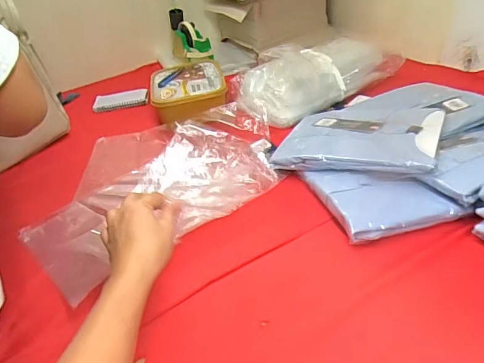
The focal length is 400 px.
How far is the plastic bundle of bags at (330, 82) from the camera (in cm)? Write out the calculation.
Edges: (245, 110), (375, 47)
Actual size ≈ 32.0 cm
Size in pixels = √((375 − 245)² + (110 − 47)²) = 144 px
Depth = focal length × actual size / size in pixels = 400 × 32.0 / 144 = 88.9 cm
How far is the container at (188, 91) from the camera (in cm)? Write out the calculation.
Edges: (149, 100), (226, 82)
Actual size ≈ 18.1 cm
Size in pixels = √((226 − 149)² + (100 − 82)²) = 79 px
Depth = focal length × actual size / size in pixels = 400 × 18.1 / 79 = 91.6 cm
